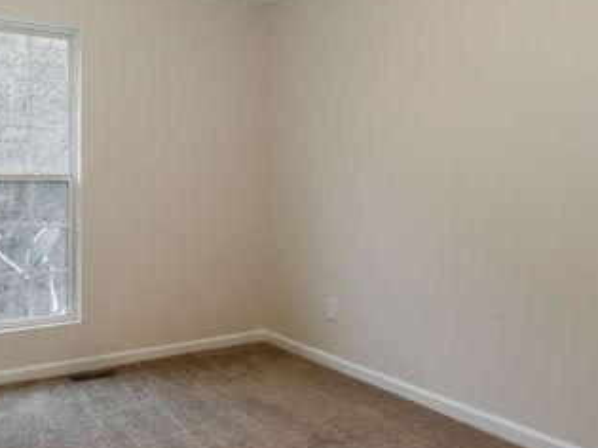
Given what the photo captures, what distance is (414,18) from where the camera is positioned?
9.78 ft

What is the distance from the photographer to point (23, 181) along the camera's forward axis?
321 cm

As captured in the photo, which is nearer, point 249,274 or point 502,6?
point 502,6

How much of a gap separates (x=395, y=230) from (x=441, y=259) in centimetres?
33

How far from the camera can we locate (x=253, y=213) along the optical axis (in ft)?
13.5

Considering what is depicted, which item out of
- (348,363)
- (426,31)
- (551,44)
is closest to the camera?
(551,44)

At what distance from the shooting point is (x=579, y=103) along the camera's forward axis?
7.70ft

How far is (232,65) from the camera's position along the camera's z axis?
12.9 feet

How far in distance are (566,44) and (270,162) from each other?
2170 millimetres

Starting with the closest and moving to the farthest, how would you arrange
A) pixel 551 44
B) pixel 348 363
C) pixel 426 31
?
pixel 551 44, pixel 426 31, pixel 348 363

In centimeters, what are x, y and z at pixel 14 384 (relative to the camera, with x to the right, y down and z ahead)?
(-163, 91, 313)

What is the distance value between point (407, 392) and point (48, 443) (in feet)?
5.91

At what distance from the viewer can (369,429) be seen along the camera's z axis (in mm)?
2725

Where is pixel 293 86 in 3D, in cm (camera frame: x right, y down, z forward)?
(-5, -95, 386)

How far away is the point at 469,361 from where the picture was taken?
9.25ft

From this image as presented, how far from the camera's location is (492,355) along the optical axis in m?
2.72

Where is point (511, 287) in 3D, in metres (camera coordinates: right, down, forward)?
(0.93, 0.27, 2.62)

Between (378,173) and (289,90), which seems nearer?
(378,173)

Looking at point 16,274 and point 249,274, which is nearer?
point 16,274

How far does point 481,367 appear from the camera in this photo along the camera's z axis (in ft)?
9.09

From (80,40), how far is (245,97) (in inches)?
47.5

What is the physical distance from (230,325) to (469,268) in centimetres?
187

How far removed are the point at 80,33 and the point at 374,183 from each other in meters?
1.99
